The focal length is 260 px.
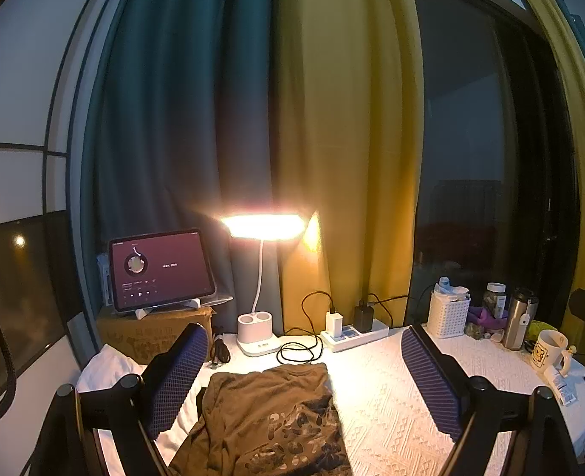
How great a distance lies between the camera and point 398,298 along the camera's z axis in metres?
0.67

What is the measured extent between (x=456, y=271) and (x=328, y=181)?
1.841 ft

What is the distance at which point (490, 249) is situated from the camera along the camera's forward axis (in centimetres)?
82.6

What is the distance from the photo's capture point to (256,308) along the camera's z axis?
65.4 cm

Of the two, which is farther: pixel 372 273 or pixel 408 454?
pixel 372 273

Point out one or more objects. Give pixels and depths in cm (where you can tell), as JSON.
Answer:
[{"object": "tablet", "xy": [159, 269], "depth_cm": 52.8}, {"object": "cardboard box", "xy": [154, 337], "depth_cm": 47.3}, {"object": "mug", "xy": [549, 354]}, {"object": "white textured table cover", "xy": [397, 434], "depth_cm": 32.4}, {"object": "lit desk lamp", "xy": [261, 230], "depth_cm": 53.4}, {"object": "steel flask", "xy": [518, 317], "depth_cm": 44.8}]

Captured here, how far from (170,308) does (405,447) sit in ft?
1.75

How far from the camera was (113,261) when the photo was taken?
1.580 feet

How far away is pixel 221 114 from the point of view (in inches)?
19.92

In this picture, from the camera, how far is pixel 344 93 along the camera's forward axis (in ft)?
1.72

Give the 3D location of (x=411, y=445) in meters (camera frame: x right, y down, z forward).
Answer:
(0.194, 0.338, 0.293)

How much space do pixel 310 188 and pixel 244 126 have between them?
0.20 metres

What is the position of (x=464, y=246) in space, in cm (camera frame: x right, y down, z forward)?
(59.6, 1.8, 76.6)

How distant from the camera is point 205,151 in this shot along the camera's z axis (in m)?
0.52

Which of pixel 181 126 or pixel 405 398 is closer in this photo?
pixel 405 398

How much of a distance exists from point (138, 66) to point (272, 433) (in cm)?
82.1

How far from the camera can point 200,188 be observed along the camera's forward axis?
1.819ft
